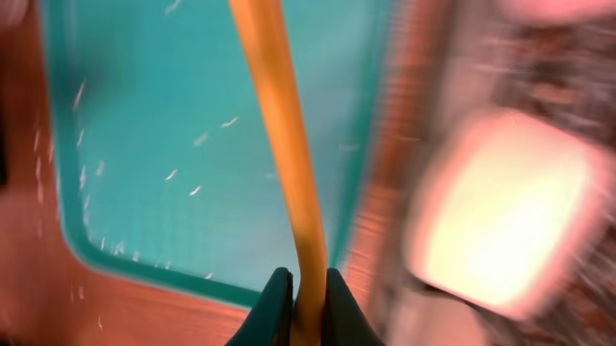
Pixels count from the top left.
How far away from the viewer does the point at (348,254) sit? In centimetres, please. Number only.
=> 29.3
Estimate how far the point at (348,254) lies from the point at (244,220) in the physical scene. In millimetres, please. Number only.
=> 105
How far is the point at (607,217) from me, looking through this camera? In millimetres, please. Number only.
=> 239
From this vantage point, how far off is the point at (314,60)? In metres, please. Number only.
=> 0.255
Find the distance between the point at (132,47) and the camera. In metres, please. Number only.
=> 0.283
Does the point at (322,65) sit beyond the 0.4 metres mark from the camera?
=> No.
